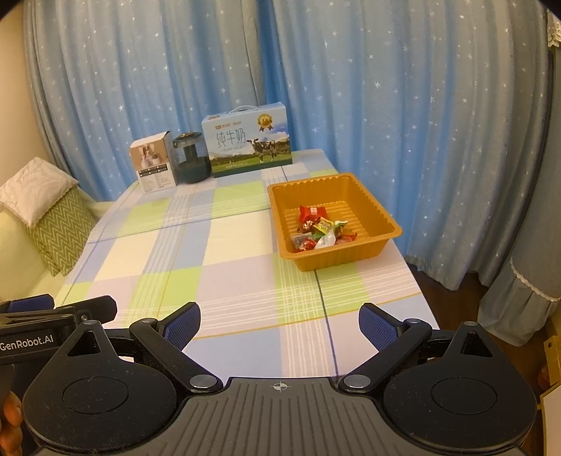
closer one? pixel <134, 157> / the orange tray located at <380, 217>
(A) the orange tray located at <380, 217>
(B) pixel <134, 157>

(A) the orange tray located at <380, 217>

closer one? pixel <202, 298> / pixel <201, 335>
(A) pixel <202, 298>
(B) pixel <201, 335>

(B) pixel <201, 335>

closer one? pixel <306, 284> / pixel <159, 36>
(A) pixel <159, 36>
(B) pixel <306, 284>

(B) pixel <306, 284>

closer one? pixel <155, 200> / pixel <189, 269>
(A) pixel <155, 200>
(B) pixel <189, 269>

(B) pixel <189, 269>

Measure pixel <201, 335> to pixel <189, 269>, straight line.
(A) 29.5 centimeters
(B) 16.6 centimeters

(B) 16.6 centimeters

